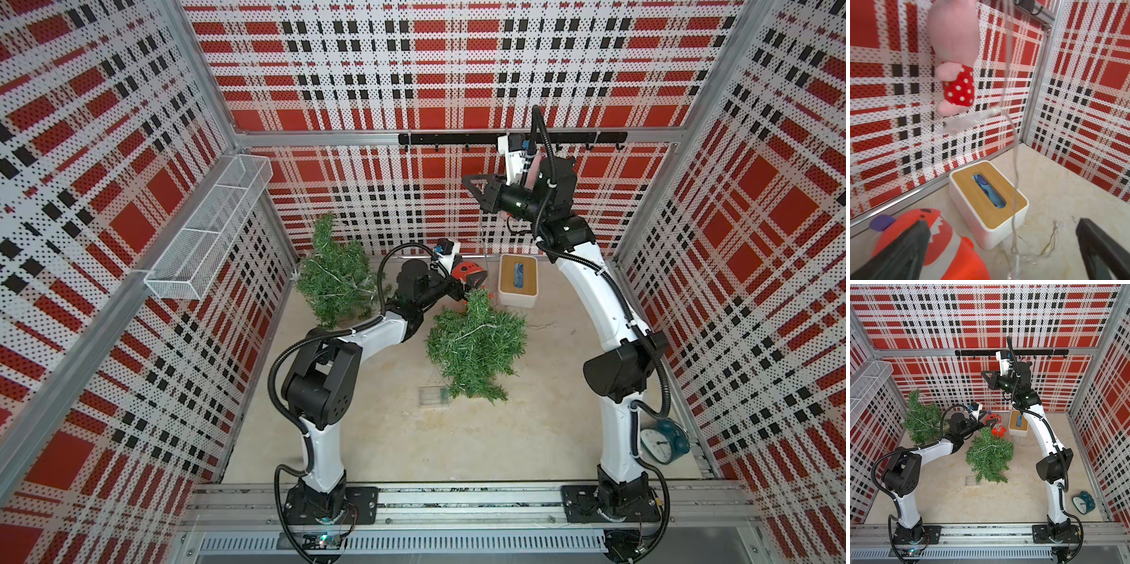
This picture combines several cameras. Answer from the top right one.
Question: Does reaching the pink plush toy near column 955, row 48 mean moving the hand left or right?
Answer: Left

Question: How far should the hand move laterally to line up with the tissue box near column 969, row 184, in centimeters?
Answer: Left 7.7cm

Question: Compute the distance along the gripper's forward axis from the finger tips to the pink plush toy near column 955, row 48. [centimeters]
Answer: 22.4cm

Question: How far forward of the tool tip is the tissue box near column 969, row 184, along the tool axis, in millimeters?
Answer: 228mm

